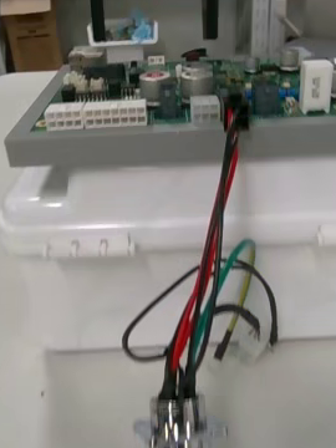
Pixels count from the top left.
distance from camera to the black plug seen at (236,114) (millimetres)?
about 232 mm
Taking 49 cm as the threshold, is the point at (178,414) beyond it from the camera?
nope
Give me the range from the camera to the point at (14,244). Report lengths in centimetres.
about 26.5 cm
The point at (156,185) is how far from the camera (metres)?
about 0.249 m
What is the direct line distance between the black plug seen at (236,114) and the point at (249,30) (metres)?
about 2.461 m
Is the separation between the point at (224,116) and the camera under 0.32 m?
yep
